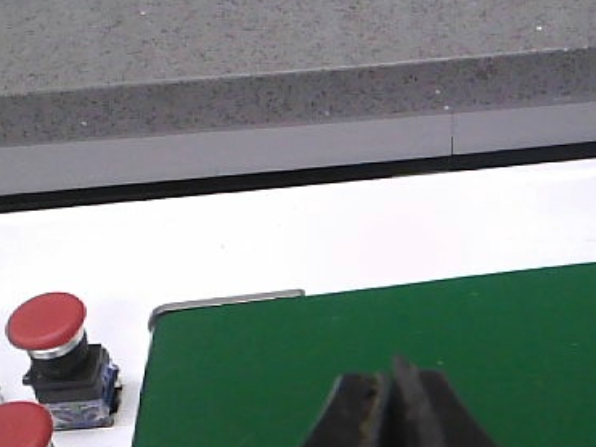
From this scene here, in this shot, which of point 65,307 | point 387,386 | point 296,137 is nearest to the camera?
point 387,386

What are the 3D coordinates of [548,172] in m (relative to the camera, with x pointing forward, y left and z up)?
(0.570, -0.186, 0.038)

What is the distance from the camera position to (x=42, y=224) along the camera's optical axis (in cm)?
59.5

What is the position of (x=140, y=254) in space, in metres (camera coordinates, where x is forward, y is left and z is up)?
(0.555, 0.107, -0.022)

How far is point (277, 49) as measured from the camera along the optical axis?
556 millimetres

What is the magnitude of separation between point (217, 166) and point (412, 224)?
153 millimetres

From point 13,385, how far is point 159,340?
13.2 cm

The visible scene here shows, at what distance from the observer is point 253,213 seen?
0.576 metres

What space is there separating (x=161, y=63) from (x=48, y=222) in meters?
0.144

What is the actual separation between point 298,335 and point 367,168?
23.5cm

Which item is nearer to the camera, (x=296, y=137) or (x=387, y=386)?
(x=387, y=386)

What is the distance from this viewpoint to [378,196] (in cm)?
57.3

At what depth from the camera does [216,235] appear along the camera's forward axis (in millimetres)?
561

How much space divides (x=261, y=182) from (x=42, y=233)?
6.21 inches

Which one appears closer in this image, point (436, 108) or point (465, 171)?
point (436, 108)

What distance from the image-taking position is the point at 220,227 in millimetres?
568

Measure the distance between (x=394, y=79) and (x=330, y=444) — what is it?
1.511ft

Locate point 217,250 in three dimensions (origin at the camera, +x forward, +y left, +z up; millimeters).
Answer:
(548, 54, -18)

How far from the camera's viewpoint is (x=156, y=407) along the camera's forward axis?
0.366 meters

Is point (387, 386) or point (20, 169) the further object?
point (20, 169)

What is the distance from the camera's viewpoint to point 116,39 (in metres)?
0.593

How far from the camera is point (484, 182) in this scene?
0.569 meters

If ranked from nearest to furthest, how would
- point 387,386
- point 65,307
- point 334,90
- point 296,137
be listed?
point 387,386 < point 65,307 < point 334,90 < point 296,137
